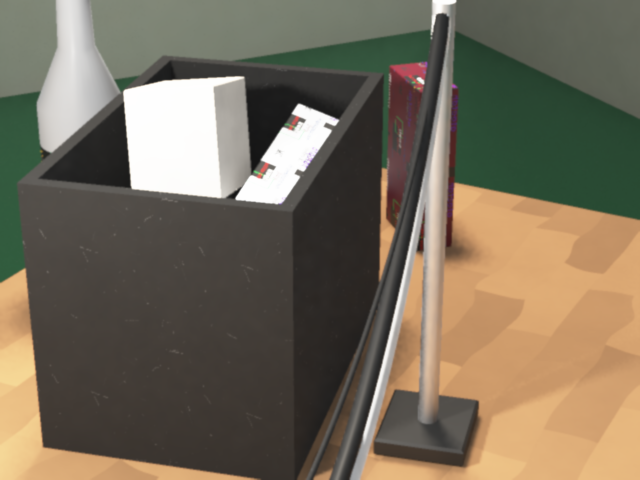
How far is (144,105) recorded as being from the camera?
105.2 cm

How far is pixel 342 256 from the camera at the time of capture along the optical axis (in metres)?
1.13

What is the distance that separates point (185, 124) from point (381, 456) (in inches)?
11.46

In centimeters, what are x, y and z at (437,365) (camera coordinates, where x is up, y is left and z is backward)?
(-9.5, -8.9, -107.2)

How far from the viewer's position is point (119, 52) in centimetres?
465.3

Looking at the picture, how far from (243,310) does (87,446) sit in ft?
0.60

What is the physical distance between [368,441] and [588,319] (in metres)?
0.50

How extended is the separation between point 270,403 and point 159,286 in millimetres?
116

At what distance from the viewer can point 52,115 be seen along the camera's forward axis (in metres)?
1.22

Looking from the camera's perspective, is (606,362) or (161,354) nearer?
(161,354)

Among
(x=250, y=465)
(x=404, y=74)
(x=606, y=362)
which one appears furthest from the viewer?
(x=404, y=74)

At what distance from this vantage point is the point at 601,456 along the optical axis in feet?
3.54

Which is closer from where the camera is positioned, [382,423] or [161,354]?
[161,354]

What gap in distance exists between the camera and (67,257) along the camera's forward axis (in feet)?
3.31

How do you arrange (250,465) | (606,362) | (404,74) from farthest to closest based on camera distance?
(404,74), (606,362), (250,465)

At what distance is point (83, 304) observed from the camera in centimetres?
102.4

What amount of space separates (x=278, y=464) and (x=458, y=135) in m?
3.24

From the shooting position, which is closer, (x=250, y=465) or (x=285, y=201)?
(x=285, y=201)

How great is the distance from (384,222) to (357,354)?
0.68m

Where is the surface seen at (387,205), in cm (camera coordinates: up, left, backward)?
(3.6, -7.0, -146.3)

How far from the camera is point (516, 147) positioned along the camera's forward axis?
4.13 meters

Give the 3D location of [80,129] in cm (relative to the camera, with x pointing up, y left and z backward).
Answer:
(8.5, 18.4, -109.1)

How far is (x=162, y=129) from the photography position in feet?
3.46
